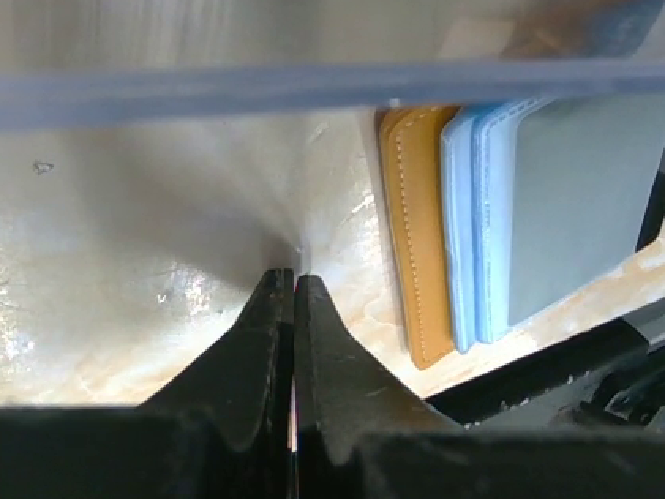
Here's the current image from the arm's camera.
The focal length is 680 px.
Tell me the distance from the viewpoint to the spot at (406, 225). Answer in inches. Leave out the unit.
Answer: 6.0
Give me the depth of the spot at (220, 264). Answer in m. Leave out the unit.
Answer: 0.137
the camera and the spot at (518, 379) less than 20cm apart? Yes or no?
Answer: no
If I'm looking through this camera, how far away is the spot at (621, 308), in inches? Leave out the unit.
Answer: 10.8
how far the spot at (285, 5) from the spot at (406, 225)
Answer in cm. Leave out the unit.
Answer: 6.4
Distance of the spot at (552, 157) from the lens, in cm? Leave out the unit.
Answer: 15.1
